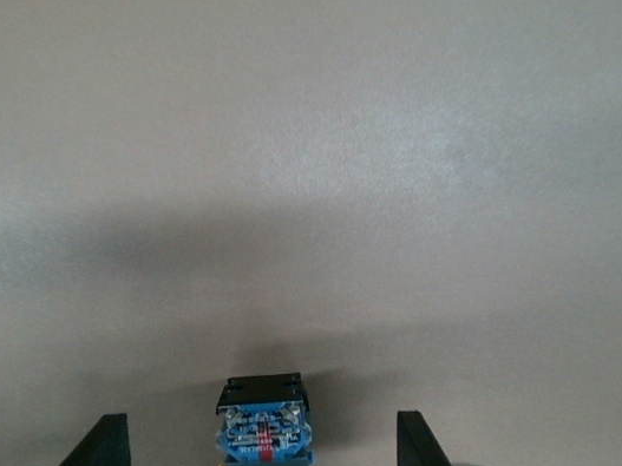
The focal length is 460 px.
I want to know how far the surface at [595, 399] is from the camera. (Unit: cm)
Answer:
~19.8 centimetres
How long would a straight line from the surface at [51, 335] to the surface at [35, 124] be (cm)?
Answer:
~8.7 centimetres
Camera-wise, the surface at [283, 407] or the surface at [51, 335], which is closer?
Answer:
The surface at [283, 407]
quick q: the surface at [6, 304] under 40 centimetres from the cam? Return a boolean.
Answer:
True
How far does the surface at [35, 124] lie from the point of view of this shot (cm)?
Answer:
~17.9 centimetres
